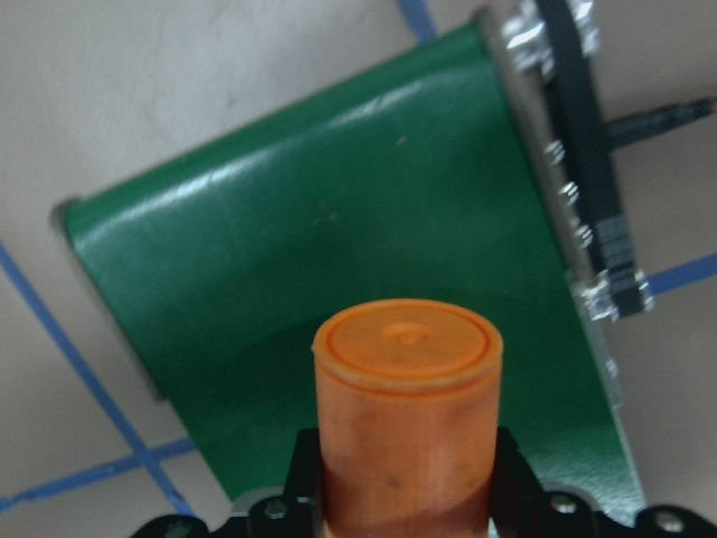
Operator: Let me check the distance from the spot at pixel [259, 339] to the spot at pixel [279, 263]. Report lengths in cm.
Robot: 2.9 centimeters.
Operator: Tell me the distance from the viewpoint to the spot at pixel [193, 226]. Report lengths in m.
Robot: 0.164 meters.
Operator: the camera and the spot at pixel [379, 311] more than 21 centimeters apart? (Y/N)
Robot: N.
